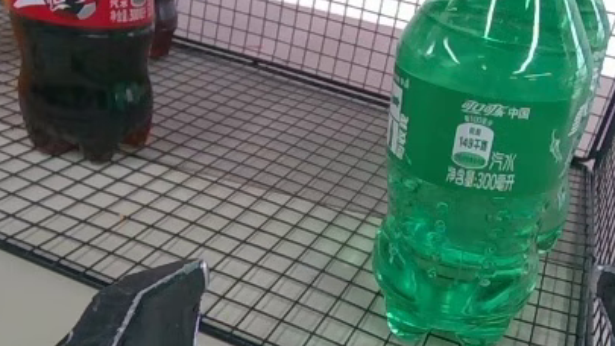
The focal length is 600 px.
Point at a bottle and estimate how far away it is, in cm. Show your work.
Location: (492, 55)
Edge pixels: (396, 87), (573, 110)
Size in the image = sqrt((573 - 396)^2 + (110 - 87)^2) = 178 px
Physical size ≈ 5.5 cm
Distance = focal length * physical size / size in the image = 600 * 5.5 / 178 = 18.5 cm
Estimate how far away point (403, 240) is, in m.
0.211
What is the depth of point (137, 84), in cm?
28.6
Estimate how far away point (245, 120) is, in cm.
36.3
